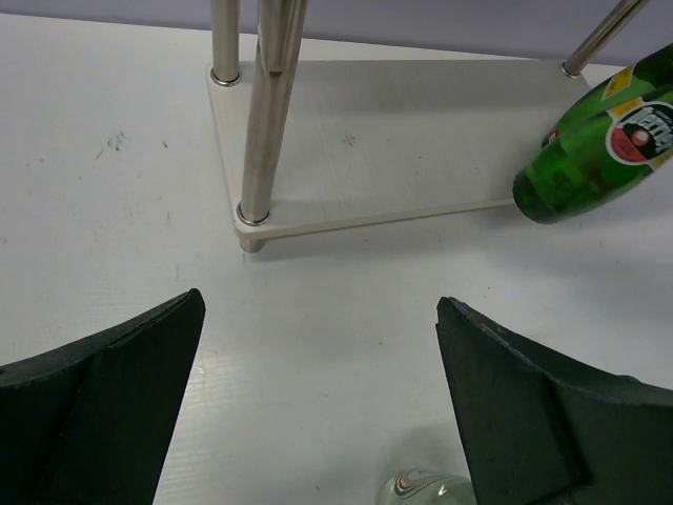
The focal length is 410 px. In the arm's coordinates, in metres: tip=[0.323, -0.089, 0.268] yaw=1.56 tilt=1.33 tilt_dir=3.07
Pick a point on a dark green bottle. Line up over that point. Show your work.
Dark green bottle: pixel (613, 149)
Spot straight below the gripper: (262, 390)
Offset right in the image ≈ 0.235 m
Offset up in the image ≈ 0.161 m
Image right, in the arm's axes = (cos(yaw), sin(yaw)) = (cos(1.56), sin(1.56)) = (0.011, 1.000)
Image up, in the arm's axes = (-sin(yaw), cos(yaw)) = (-1.000, 0.011)
Move = offset right × image right + offset up × image up = 0.235 × (0.011, 1.000) + 0.161 × (-1.000, 0.011) = (-0.158, 0.237) m
Goal = tip + move = (0.323, -0.089) + (-0.158, 0.237) = (0.165, 0.148) m
Distance to move = √((-0.158)² + 0.237²) = 0.285 m
Lined up already (within 0.02 m)? 0.285 ≥ 0.02, so no
